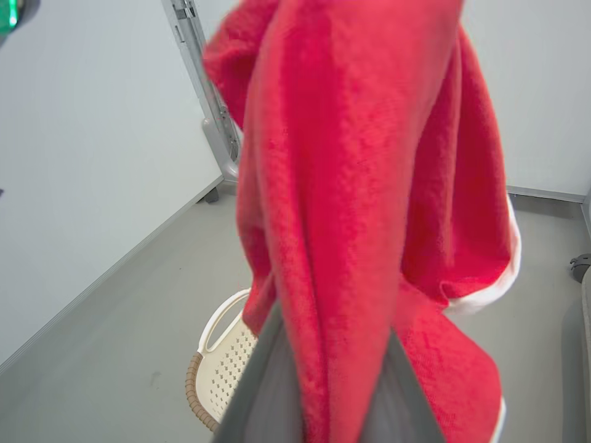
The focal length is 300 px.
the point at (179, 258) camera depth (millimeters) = 806
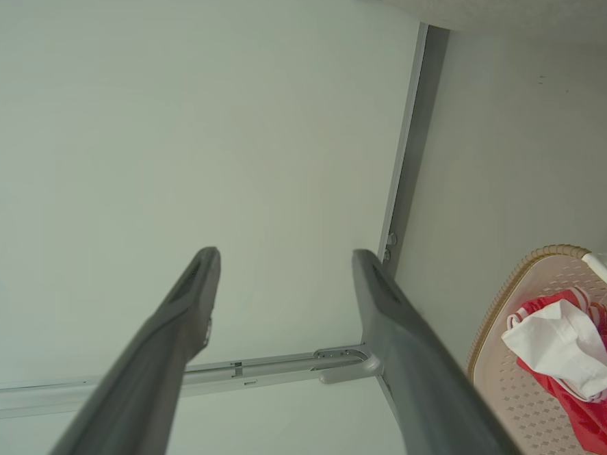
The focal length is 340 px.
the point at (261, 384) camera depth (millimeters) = 898
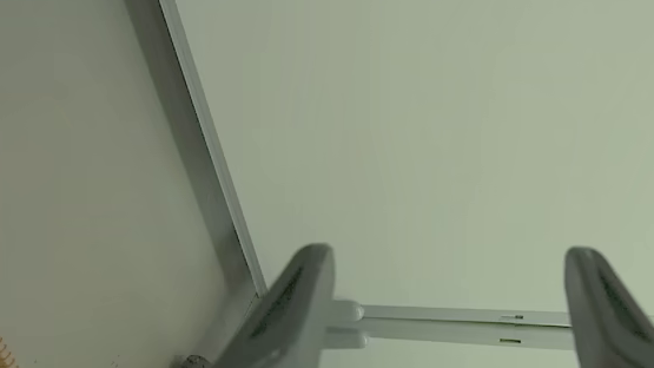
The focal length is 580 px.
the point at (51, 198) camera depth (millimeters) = 659
